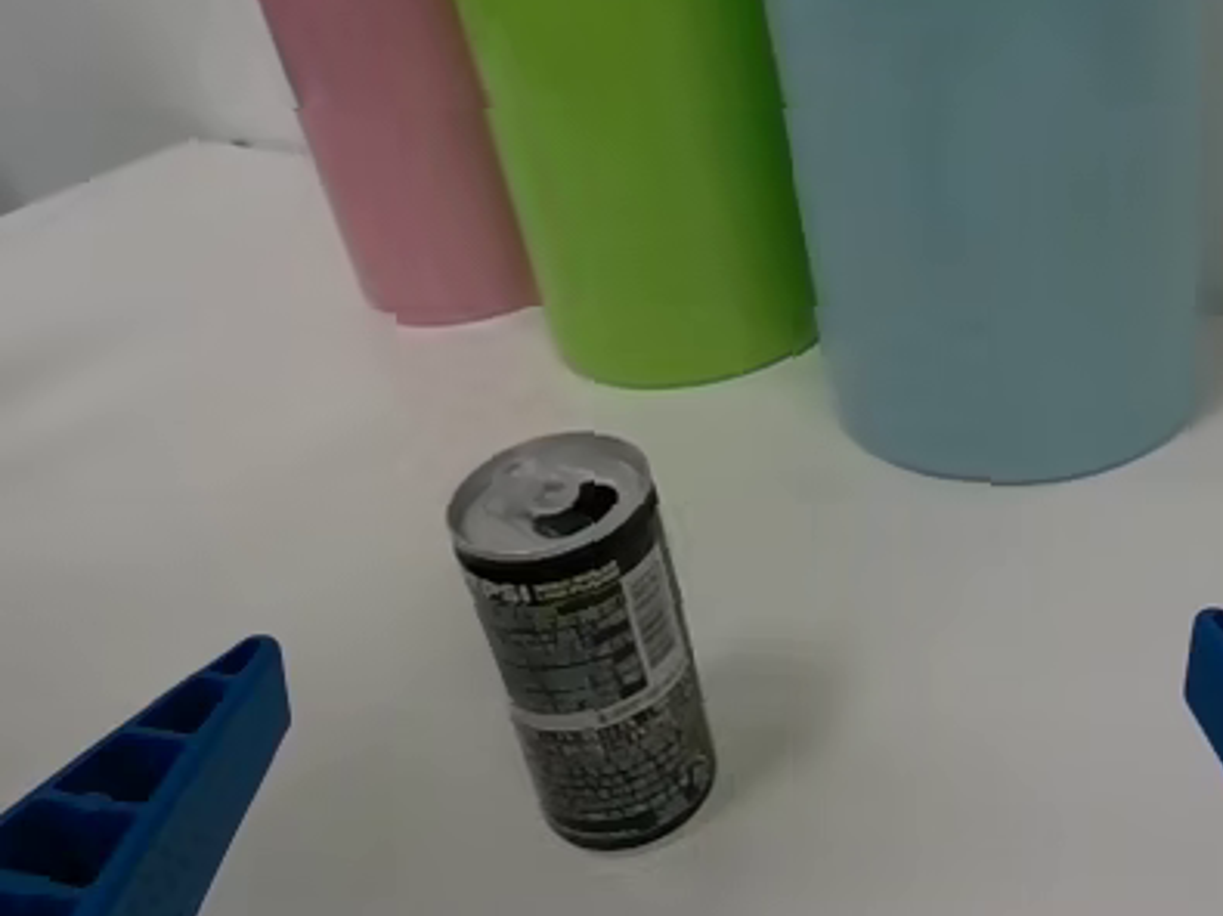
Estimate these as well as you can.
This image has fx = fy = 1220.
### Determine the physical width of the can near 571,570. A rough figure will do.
48 mm

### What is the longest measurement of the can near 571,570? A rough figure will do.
113 mm

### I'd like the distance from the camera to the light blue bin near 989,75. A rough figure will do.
382 mm

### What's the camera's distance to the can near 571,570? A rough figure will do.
290 mm

